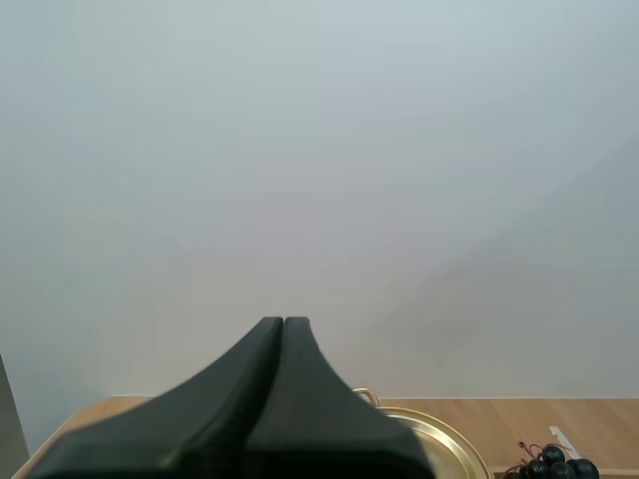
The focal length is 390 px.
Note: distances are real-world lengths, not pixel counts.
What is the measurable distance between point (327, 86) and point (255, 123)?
98mm

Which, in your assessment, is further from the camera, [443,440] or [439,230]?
[439,230]

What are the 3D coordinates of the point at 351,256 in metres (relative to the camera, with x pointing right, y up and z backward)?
(0.035, -0.027, -0.523)

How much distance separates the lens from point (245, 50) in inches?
17.40

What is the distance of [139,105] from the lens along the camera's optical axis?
46.3cm

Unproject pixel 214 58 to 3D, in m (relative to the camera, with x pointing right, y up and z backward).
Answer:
(-0.129, 0.206, -0.445)

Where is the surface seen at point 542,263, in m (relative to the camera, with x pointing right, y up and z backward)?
(0.294, -0.037, -0.524)

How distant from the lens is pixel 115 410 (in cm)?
55.0

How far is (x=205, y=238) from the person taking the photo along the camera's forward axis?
51.6 cm

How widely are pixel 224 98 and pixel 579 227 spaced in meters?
0.483

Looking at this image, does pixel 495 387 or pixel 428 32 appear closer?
pixel 428 32

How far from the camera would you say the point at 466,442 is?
392 mm

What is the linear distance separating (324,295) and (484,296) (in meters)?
0.223

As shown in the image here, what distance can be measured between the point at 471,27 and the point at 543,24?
3.19 inches

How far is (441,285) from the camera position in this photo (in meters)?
0.535

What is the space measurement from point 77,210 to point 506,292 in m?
0.590

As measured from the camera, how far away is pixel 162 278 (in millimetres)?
536

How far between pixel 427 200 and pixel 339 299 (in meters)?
0.181

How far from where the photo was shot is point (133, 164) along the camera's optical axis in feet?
1.596

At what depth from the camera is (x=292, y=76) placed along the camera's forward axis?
45.1cm

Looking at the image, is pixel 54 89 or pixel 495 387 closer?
pixel 54 89
